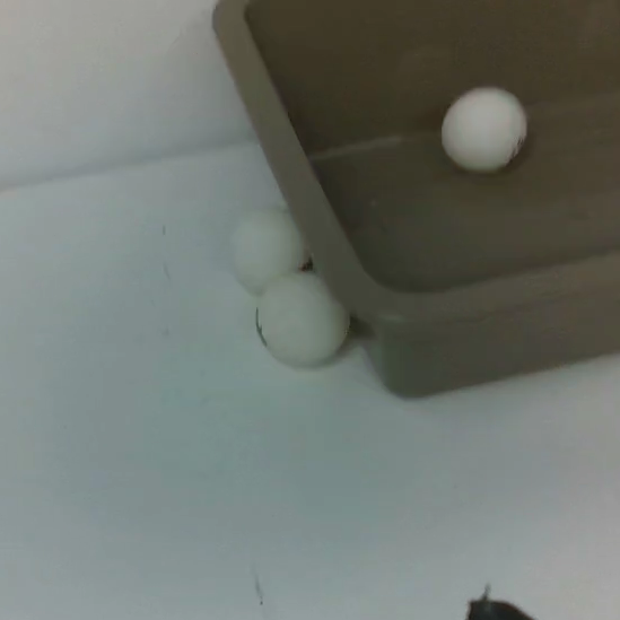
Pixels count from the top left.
range to the stray white ball at [486, 122]	47.3 cm
estimated width of the stray white ball at [486, 122]	3.9 cm
